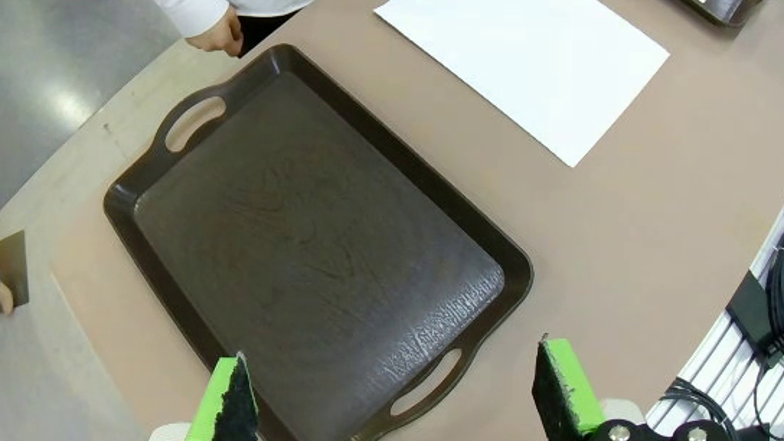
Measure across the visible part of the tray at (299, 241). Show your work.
True span: about 29.2 cm
Opposite edges: (205, 364), (407, 147)
Span in pixels = sqrt((407 - 205)^2 + (364 - 147)^2) = 296 px
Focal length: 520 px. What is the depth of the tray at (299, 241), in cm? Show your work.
Depth = focal length * true span / span in pixels = 520 * 29.2 / 296 = 51.3 cm
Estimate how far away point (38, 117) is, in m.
1.80
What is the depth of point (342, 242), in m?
0.51
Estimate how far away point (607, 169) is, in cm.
50.5
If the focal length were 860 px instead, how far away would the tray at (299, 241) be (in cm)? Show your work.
Depth = focal length * true span / span in pixels = 860 * 29.2 / 296 = 84.8 cm
